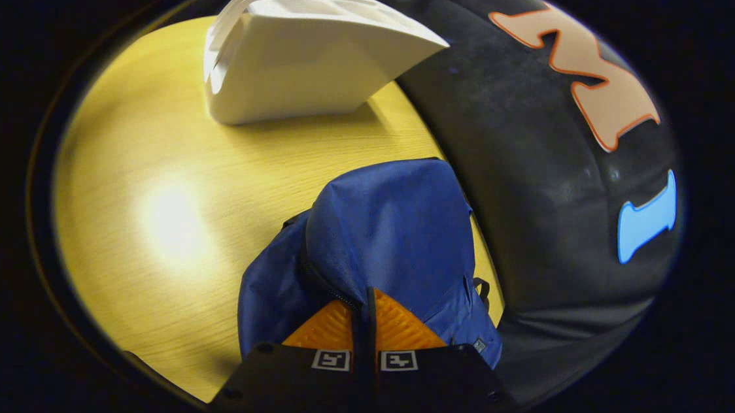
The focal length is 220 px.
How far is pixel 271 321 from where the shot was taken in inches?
4.50

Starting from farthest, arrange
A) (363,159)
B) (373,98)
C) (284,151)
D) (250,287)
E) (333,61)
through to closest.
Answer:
1. (373,98)
2. (363,159)
3. (284,151)
4. (333,61)
5. (250,287)

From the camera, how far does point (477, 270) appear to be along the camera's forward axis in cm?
37.5

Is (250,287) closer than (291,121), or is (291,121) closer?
(250,287)

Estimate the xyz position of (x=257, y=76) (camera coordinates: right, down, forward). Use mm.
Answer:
(-98, -131, 131)

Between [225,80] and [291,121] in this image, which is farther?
[291,121]

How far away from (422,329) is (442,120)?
0.459 m

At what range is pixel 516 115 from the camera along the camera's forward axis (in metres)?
0.282

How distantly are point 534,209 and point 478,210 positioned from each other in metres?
0.139

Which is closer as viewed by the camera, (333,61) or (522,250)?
(333,61)

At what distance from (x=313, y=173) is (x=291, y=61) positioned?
0.141 metres

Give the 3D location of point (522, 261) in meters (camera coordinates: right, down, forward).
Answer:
(0.365, 0.148, 0.377)

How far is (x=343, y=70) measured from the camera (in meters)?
0.177

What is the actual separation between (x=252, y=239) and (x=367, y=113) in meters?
0.295

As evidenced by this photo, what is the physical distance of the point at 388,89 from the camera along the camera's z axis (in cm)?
41.1

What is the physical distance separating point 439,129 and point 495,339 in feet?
1.625

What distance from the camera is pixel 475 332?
222 mm

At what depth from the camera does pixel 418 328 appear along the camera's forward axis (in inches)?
3.54

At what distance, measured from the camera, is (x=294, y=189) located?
207mm

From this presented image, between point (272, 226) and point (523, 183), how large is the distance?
0.432 metres

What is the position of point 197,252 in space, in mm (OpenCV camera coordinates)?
(-141, 43, 126)

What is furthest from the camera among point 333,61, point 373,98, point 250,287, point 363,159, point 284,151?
point 373,98

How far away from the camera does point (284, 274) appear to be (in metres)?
0.133
